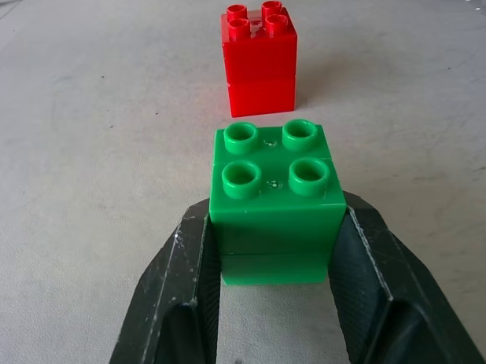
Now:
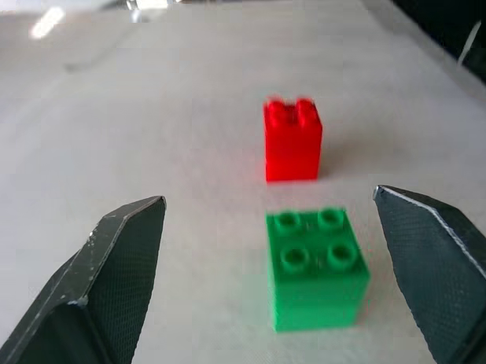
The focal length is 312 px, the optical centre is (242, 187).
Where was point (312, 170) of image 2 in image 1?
[287, 97]
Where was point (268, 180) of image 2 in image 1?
[233, 111]
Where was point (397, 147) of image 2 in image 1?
[390, 65]
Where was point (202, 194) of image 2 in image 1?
[153, 135]
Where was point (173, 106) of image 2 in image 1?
[121, 39]
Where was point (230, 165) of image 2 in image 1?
[187, 99]
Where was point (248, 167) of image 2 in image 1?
[210, 100]
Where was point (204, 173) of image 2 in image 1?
[156, 111]
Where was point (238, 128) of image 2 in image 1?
[199, 57]
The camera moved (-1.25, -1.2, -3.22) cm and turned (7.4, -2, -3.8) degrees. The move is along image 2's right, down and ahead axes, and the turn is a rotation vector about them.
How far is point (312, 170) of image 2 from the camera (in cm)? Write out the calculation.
Match in image 1: (287, 97)
Lens distortion: small
Without the rotation = (287, 97) rotated by (-7.4, 2, 3.8) degrees = (301, 142)
Disparity in y = 142 - 170 = -28 px
Pixels from centre = 142 - 187 = -45 px
Depth = (focal length * move down - pixels from centre * move ahead) / disparity = (312 * (-1.2) - (-45) * (-3.22)) / (-28) = (-374.4 - 144.9) / (-28) = -519.3 / (-28) = 18.5 cm
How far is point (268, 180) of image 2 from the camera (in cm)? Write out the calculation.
Match in image 1: (233, 111)
Lens distortion: small
Without the rotation = (233, 111) rotated by (-7.4, 2, 3.8) degrees = (248, 153)
Disparity in y = 153 - 180 = -27 px
Pixels from centre = 153 - 187 = -34 px
Depth = (focal length * move down - pixels from centre * move ahead) / disparity = (312 * (-1.2) - (-34) * (-3.22)) / (-27) = (-374.4 - 109.48) / (-27) = -483.88 / (-27) = 17.9 cm
